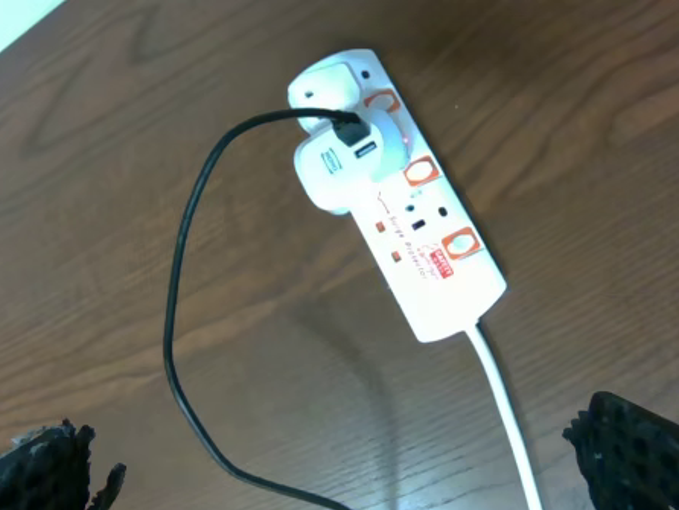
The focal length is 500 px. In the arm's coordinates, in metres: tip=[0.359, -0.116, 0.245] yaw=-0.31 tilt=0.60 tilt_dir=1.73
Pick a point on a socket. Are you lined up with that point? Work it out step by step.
Socket: at (419, 242)
Spot straight below the gripper: (426, 360)
Offset right in the picture ≈ -0.001 m
Offset up in the picture ≈ 0.076 m
Picture right, in the arm's axes = (cos(yaw), sin(yaw)) = (cos(-0.31), sin(-0.31)) = (0.952, -0.305)
Picture up, in the arm's axes = (-sin(yaw), cos(yaw)) = (0.305, 0.952)
Move = offset right · picture right + offset up · picture up = -0.001 · (0.952, -0.305) + 0.076 · (0.305, 0.952) = (0.022, 0.073) m
Goal = tip + move = (0.359, -0.116) + (0.022, 0.073) = (0.381, -0.043) m
Distance to move = √(0.022² + 0.073²) = 0.076 m
Lined up (within 0.02 m)? 0.076 ≥ 0.02, so no
